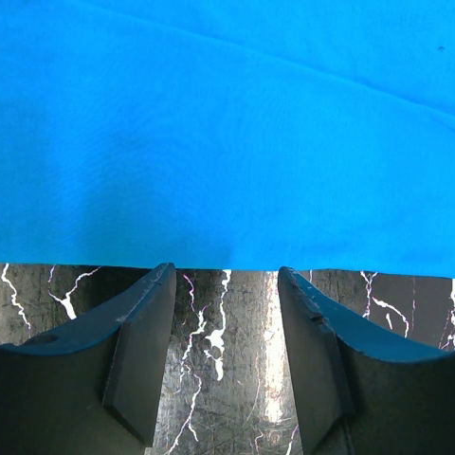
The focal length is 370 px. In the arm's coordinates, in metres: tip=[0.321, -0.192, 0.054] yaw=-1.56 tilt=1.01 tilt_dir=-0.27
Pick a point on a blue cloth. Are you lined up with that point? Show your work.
Blue cloth: pixel (264, 135)
Going straight down, the gripper lands at: (192, 274)
Error right in the image ~ 0.039 m
Error up in the image ~ 0.077 m
Image right, in the arm's axes = (cos(yaw), sin(yaw)) = (cos(-1.56), sin(-1.56)) = (0.011, -1.000)
Image up, in the arm's axes = (-sin(yaw), cos(yaw)) = (1.000, 0.011)
Move = error right * image right + error up * image up = 0.039 * (0.011, -1.000) + 0.077 * (1.000, 0.011) = (0.077, -0.038) m
Target = tip + move = (0.321, -0.192) + (0.077, -0.038) = (0.398, -0.230) m
Distance to move = sqrt(0.077**2 + (-0.038)**2) = 0.086 m
Lined up (within 0.02 m)? 0.086 >= 0.02, so no
